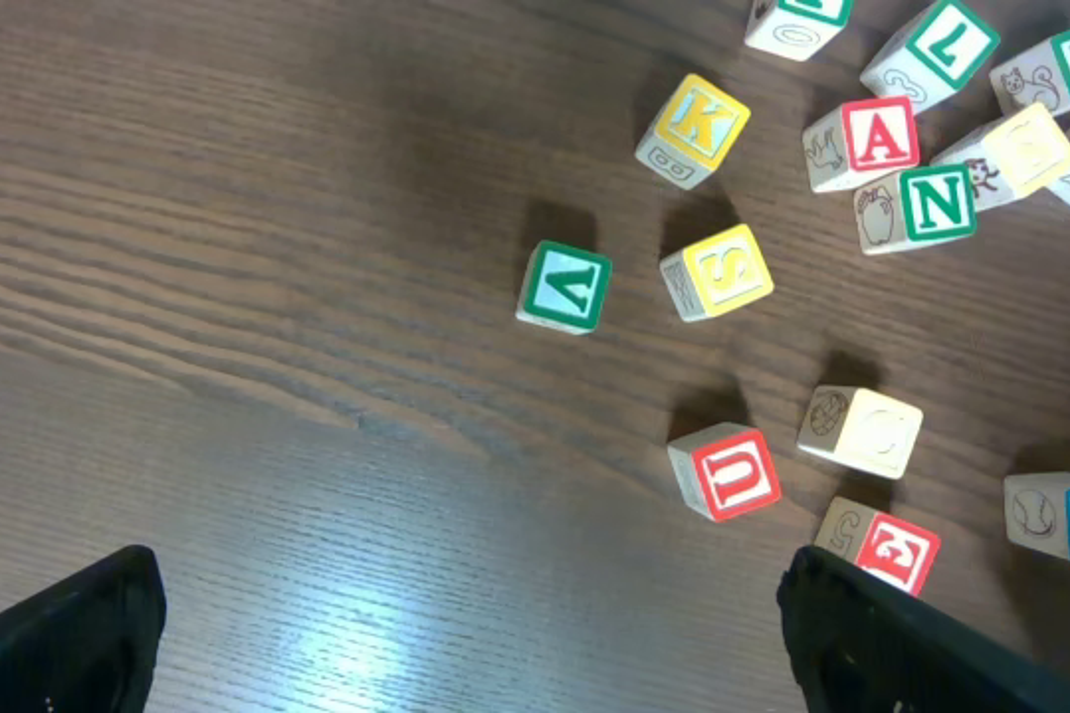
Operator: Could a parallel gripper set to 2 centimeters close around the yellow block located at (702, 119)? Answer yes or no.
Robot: No.
